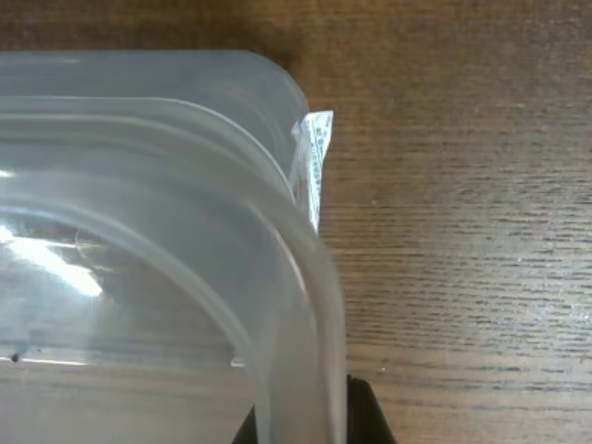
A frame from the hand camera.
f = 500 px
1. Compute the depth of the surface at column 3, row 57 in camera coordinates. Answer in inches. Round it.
Somewhere near 5 in.
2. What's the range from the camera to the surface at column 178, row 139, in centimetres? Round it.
It's about 14 cm away.
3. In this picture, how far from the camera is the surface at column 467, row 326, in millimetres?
Close to 163 mm.
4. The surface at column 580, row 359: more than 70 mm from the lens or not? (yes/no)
yes
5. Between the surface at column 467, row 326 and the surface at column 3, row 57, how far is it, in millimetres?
Roughly 161 mm.
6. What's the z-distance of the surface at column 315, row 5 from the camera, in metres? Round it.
Roughly 0.12 m from the viewpoint.
